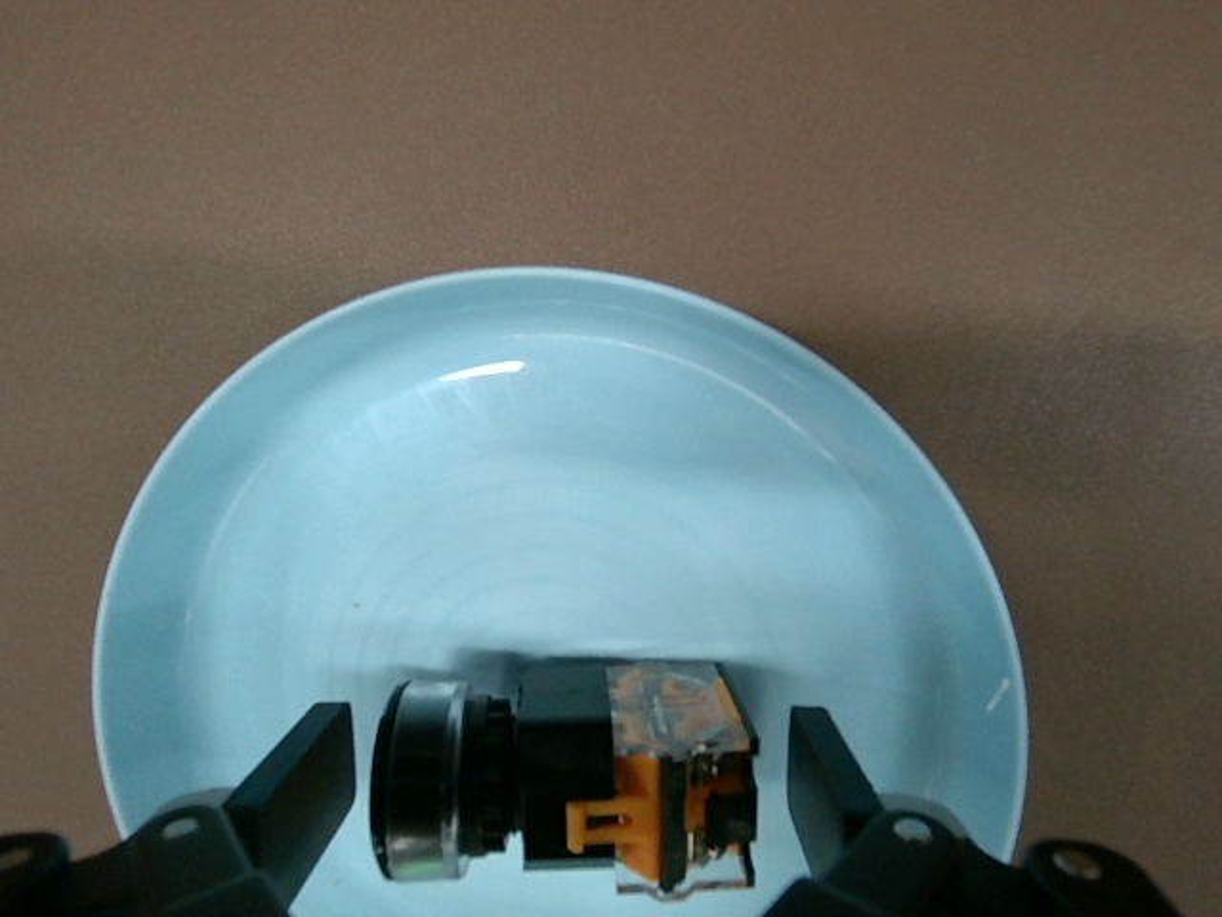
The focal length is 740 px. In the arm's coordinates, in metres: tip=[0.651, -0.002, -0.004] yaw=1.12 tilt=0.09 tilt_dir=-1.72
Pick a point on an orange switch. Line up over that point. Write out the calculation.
Orange switch: at (611, 768)
Spot straight below the gripper: (570, 747)
Offset right in the picture ≈ 0.013 m
Offset up in the picture ≈ 0.014 m, ignoring height (the point only appears below the landing spot because of the viewpoint)
Picture right, in the arm's axes = (cos(yaw), sin(yaw)) = (cos(1.12), sin(1.12)) = (0.436, 0.900)
Picture up, in the arm's axes = (-sin(yaw), cos(yaw)) = (-0.900, 0.436)
Move = offset right * picture right + offset up * picture up = 0.013 * (0.436, 0.900) + 0.014 * (-0.900, 0.436) = (-0.007, 0.018) m
Target = tip + move = (0.651, -0.002) + (-0.007, 0.018) = (0.644, 0.016) m
Length of the move = sqrt((-0.007)^2 + 0.018^2) = 0.019 m
Already lined up (within 0.02 m)? 0.019 < 0.02, so yes
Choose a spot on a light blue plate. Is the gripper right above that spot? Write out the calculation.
Light blue plate: at (554, 459)
Spot straight below the gripper: (570, 747)
Offset right in the picture ≈ 0.000 m
Offset up in the picture ≈ 0.064 m
Picture right, in the arm's axes = (cos(yaw), sin(yaw)) = (cos(1.12), sin(1.12)) = (0.436, 0.900)
Picture up, in the arm's axes = (-sin(yaw), cos(yaw)) = (-0.900, 0.436)
Move = offset right * picture right + offset up * picture up = 0.000 * (0.436, 0.900) + 0.064 * (-0.900, 0.436) = (-0.058, 0.028) m
Target = tip + move = (0.651, -0.002) + (-0.058, 0.028) = (0.593, 0.026) m
Length of the move = sqrt((-0.058)^2 + 0.028^2) = 0.064 m
Lined up (within 0.02 m)? 0.064 >= 0.02, so no
